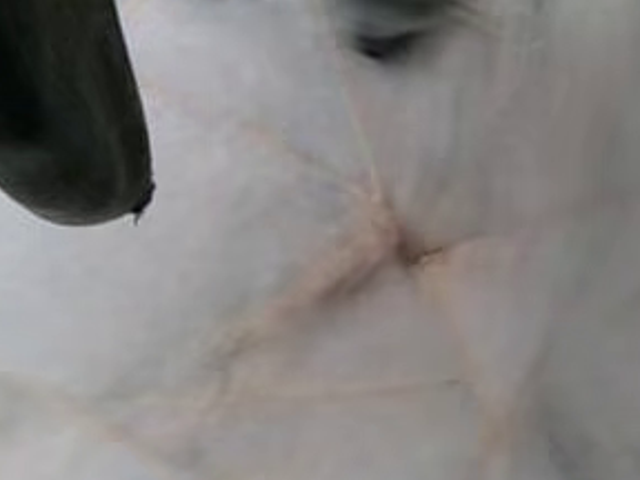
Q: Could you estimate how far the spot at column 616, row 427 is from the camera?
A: That's 61.5 cm.
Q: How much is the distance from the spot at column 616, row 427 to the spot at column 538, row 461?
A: Somewhere around 6.1 cm.
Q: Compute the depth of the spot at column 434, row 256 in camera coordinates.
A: Its depth is about 61.5 cm.
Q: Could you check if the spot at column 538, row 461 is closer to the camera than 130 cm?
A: Yep.
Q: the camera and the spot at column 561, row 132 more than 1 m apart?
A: Nope.
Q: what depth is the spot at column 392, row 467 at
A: About 62.3 cm.
